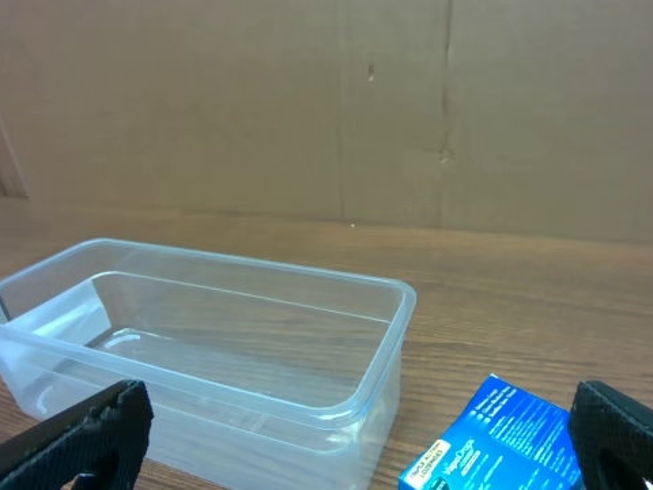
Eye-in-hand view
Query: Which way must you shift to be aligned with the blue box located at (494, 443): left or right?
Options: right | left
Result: right
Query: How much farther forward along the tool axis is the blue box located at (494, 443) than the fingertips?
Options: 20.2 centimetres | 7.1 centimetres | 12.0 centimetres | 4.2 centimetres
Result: 12.0 centimetres
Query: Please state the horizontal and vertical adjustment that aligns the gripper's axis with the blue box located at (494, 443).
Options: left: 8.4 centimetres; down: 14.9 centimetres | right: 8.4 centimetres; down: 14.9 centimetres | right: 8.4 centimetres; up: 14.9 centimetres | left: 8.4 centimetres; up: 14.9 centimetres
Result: right: 8.4 centimetres; down: 14.9 centimetres
